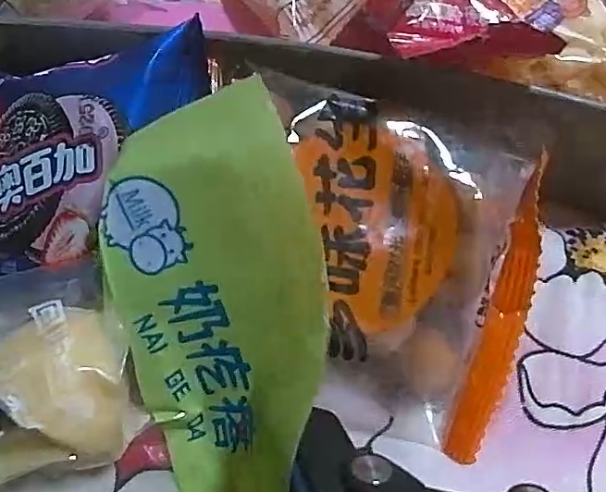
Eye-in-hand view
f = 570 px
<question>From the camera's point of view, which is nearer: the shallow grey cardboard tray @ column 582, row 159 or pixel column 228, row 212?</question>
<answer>pixel column 228, row 212</answer>
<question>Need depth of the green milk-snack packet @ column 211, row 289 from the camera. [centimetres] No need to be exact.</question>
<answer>about 9 cm</answer>
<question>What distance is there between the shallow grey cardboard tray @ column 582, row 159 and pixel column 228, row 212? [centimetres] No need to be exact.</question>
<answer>about 10 cm</answer>
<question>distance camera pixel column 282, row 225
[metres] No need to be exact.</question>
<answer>about 0.09 m</answer>
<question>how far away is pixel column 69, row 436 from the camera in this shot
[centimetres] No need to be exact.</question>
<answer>about 9 cm</answer>
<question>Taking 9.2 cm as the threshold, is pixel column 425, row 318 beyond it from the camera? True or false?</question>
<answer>true</answer>
